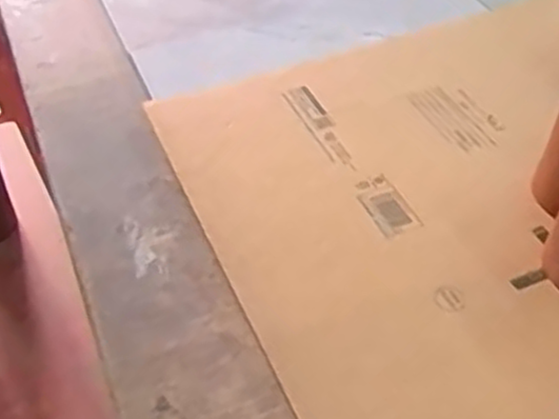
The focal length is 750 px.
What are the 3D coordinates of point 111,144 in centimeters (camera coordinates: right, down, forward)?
(-16.6, -6.4, 73.0)

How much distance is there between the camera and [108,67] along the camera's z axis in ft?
2.646

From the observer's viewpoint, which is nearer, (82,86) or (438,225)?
(438,225)

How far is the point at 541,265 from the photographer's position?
0.609 m

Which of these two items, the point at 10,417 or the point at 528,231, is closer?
the point at 528,231

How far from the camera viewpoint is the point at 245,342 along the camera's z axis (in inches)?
22.63

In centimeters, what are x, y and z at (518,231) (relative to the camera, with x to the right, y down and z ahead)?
(19.3, 1.7, 63.5)

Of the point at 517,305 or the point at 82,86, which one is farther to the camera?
the point at 82,86

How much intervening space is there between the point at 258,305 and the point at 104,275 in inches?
5.40

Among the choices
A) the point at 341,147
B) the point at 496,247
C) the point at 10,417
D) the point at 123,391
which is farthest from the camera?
the point at 10,417

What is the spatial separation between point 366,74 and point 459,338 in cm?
31.3

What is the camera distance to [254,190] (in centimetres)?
65.6

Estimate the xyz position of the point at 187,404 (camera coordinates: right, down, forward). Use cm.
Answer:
(-6.6, 14.0, 53.9)

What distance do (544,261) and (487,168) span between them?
115mm

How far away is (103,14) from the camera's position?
863mm

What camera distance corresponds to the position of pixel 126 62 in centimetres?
80.9

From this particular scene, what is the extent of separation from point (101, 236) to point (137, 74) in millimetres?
220

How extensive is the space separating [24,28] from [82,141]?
0.218 m

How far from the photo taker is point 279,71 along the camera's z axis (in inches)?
30.89

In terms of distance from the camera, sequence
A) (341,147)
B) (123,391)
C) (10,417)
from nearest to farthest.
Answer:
(123,391) < (341,147) < (10,417)

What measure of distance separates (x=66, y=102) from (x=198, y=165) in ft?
0.626

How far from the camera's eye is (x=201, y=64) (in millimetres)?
783

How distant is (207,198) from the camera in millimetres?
647
